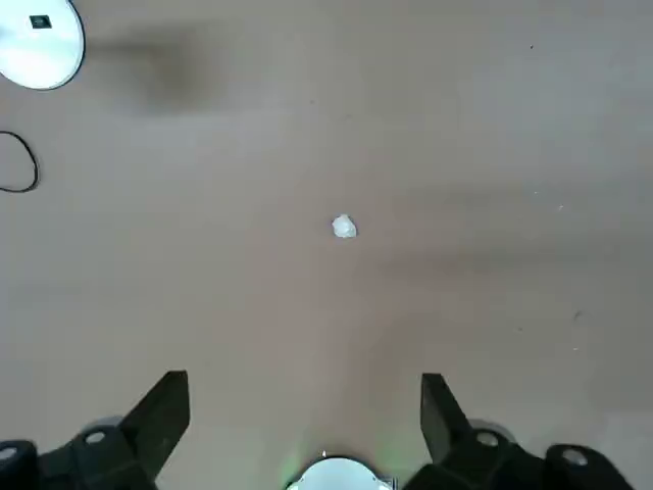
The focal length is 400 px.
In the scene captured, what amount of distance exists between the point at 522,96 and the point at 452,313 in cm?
32.5

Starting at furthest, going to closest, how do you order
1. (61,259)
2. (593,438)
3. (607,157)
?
(593,438) > (61,259) > (607,157)

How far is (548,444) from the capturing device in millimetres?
666

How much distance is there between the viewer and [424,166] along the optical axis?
22.02 inches

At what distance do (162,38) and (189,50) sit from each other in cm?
3.9

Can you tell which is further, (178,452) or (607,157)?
(178,452)

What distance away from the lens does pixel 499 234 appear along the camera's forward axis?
580 millimetres

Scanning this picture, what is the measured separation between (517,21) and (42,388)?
0.932 meters

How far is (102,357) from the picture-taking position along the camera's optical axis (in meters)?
0.661

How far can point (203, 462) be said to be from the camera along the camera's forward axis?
0.707 m

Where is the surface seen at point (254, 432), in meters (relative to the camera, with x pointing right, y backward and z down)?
(-0.128, -0.685, 0.316)

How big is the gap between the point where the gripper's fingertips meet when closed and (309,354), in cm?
50.1

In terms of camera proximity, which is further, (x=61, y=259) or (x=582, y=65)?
(x=61, y=259)

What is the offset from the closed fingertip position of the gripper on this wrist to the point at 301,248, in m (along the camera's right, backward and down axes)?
(-0.032, -0.442, -0.054)

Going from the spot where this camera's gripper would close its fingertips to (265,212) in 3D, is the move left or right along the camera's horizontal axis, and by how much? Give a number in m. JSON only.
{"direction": "left", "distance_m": 0.084}

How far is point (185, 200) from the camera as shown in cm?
58.7

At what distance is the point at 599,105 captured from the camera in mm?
529

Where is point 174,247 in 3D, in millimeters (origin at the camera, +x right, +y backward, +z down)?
(-235, -607, -5)

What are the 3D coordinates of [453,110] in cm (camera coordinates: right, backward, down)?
(17.1, -53.9, -19.1)

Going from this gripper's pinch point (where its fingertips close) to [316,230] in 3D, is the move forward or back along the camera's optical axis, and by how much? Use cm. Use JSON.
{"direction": "forward", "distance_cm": 43.3}

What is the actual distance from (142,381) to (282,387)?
0.787 feet

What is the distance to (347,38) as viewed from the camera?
52.2 cm

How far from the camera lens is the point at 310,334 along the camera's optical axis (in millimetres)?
633

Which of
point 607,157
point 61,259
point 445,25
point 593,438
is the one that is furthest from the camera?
point 593,438

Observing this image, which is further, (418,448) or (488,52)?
(418,448)

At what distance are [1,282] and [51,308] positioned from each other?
87 mm

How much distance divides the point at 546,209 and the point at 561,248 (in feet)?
0.213
